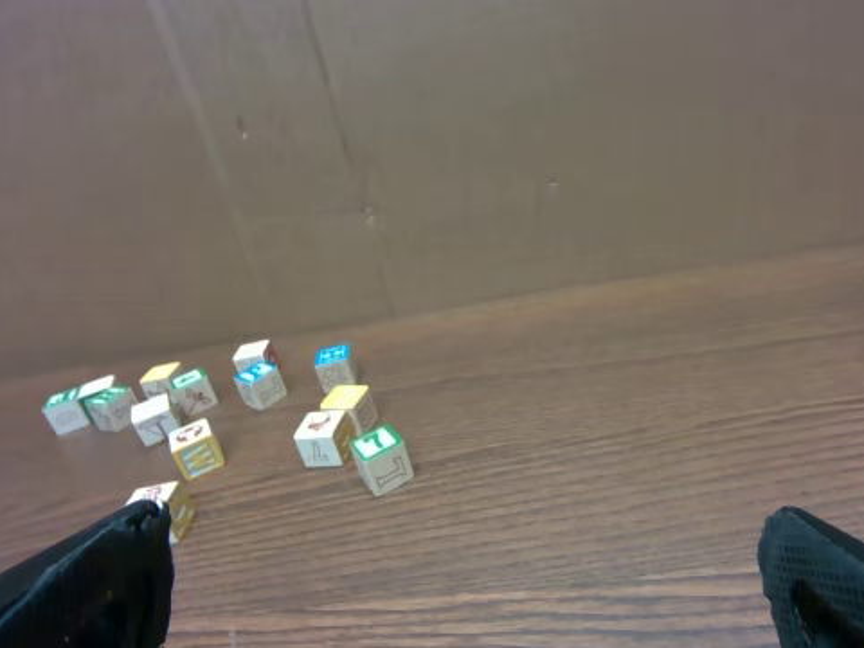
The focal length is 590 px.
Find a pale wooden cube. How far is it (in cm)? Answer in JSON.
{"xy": [326, 432], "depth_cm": 41.5}
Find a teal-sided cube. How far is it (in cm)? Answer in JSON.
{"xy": [377, 449], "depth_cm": 38.3}
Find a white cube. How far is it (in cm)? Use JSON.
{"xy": [157, 420], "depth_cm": 49.8}
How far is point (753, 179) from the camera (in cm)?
56.7
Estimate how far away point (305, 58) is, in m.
0.545
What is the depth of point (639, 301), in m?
0.567
